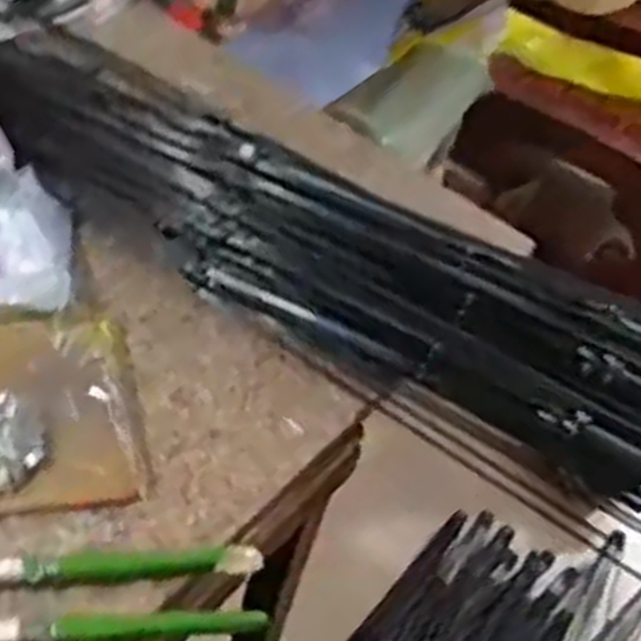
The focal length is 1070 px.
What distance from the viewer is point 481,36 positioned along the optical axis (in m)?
1.390

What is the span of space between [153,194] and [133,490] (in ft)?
0.643

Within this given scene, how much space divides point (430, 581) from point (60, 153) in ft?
2.758

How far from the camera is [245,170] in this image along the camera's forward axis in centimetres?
62.7

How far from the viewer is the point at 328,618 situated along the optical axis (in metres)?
1.229

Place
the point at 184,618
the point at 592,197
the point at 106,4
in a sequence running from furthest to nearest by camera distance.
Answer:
the point at 592,197 → the point at 106,4 → the point at 184,618

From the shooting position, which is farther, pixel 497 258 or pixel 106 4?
pixel 106 4

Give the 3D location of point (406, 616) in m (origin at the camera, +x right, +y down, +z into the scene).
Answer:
(0.102, 0.354, 1.287)

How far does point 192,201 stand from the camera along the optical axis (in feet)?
2.049

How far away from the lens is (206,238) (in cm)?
62.0

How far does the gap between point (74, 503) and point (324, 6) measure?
672 mm

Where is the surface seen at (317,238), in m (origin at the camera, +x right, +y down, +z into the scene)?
(-0.002, -0.046, 0.605)

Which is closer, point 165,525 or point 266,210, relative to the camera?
point 165,525

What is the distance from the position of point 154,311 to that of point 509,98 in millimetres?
1148

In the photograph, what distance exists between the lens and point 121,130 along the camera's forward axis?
2.142 ft

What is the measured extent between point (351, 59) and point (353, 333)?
524 millimetres

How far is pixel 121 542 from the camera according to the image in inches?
20.04

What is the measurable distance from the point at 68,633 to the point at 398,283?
0.257 m

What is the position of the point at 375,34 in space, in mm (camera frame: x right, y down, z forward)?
(53, -279, 1050)

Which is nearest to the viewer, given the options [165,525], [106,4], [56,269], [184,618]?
[184,618]

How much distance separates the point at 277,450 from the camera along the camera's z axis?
1.837 ft

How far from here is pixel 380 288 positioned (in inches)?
23.30
